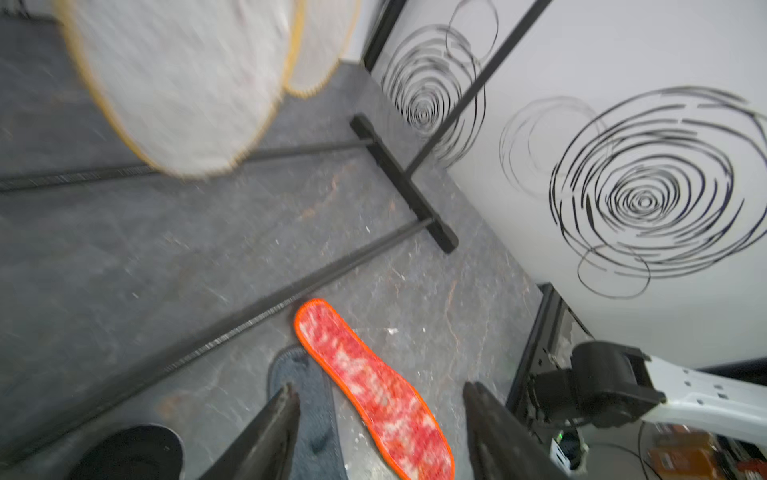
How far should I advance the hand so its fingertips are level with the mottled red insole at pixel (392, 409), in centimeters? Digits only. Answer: 12.6
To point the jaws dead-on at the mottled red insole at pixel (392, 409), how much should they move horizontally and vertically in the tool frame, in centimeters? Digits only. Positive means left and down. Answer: [-1.3, 20.2]
